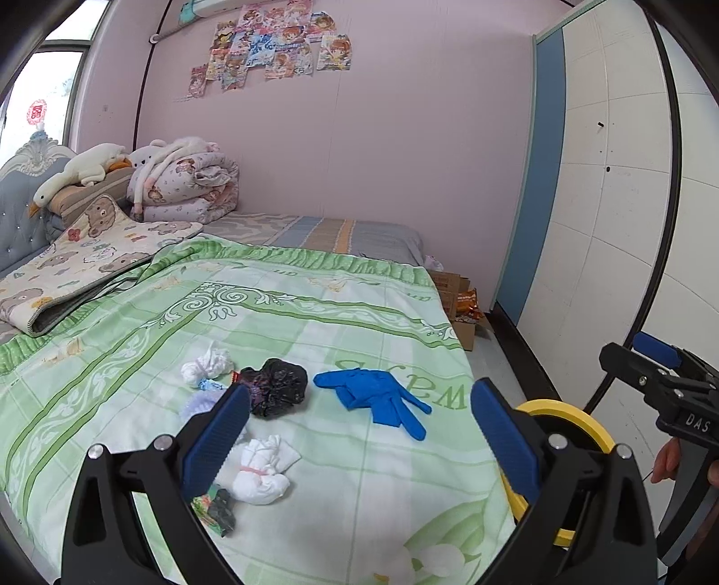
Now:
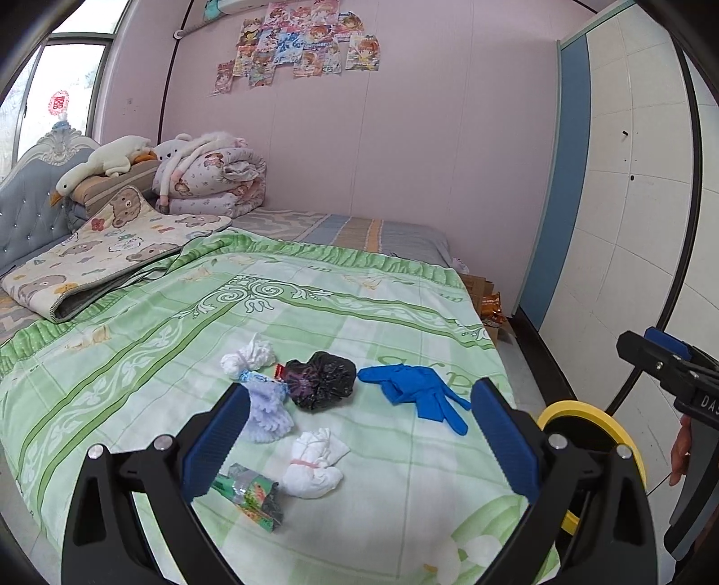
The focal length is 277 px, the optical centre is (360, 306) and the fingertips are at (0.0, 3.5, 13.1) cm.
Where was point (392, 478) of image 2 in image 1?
[343, 485]
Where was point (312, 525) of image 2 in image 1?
[262, 531]
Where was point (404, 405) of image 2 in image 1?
[359, 410]
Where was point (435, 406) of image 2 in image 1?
[391, 411]
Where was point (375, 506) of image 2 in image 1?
[325, 514]
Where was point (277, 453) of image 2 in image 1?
[230, 460]
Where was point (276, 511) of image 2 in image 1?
[228, 517]
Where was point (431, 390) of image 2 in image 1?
[387, 395]
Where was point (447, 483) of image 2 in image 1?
[401, 490]
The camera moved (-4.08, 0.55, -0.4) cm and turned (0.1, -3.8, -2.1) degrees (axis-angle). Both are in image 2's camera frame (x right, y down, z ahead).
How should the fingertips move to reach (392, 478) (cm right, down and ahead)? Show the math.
Match in image 1: (343, 485)
Lens distortion: too large to triangulate
Depth ~ 24.0 cm
Right of the camera ~ 3.3 cm
Down from the camera ~ 17.4 cm
From the fingertips = (right, down, depth) - fingertips = (3.3, 17.4, 24.0) - (0.0, 3.5, 13.1) = (3.3, 13.9, 10.9) cm
Would closing now pinch that exact spot? no
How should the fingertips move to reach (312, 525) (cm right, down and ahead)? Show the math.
Match in image 1: (262, 531)
Lens distortion: too large to triangulate
Depth ~ 18.6 cm
Right of the camera ~ -4.2 cm
Down from the camera ~ 19.4 cm
From the fingertips = (right, down, depth) - fingertips = (-4.2, 19.4, 18.6) - (0.0, 3.5, 13.1) = (-4.2, 15.9, 5.5) cm
Would closing now pinch that exact spot? no
